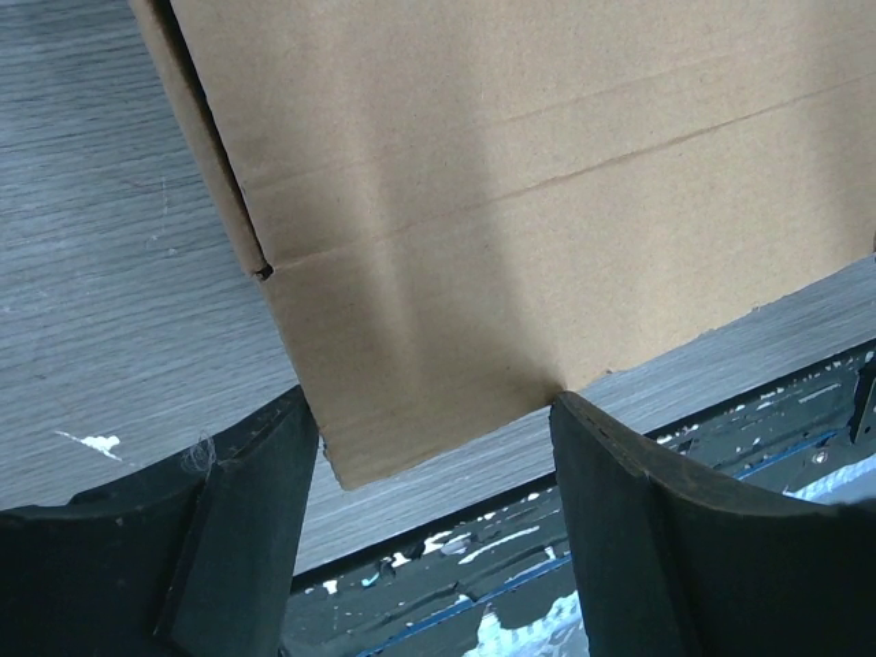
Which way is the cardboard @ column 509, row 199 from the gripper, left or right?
That's right.
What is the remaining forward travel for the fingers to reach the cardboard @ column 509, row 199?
2.2 centimetres in the pointing direction.
